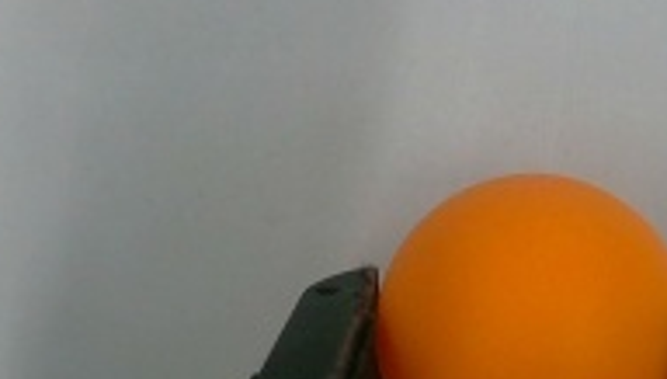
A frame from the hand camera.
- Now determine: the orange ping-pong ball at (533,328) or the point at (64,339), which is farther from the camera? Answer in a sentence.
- Of the orange ping-pong ball at (533,328) and the point at (64,339), the more remote from the camera is the point at (64,339).
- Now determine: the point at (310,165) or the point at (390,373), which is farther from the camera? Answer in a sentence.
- Of the point at (310,165) and the point at (390,373), the more remote from the camera is the point at (310,165).
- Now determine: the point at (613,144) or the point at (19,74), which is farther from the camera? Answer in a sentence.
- Of the point at (613,144) and the point at (19,74), the more remote from the camera is the point at (19,74).
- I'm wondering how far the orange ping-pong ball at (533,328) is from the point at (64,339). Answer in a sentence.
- The Euclidean distance from the point at (64,339) to the orange ping-pong ball at (533,328) measures 10.0 cm.
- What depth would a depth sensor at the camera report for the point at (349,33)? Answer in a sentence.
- The distance between the lens and the point at (349,33) is 13.7 cm.
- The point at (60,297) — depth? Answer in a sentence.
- Judging by eye, the point at (60,297) is 14.5 cm from the camera.
